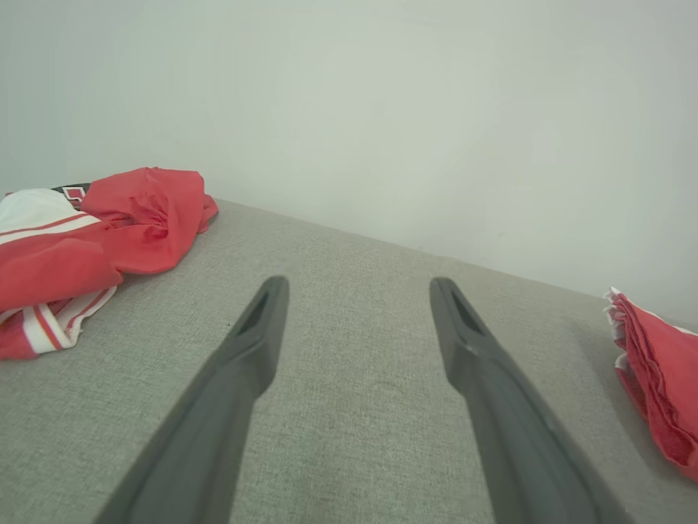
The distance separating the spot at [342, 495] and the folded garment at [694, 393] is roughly 26.3 cm.
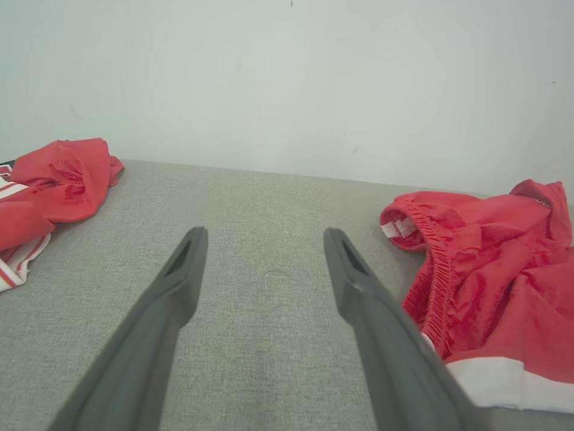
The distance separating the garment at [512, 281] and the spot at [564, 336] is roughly 5.1 cm.
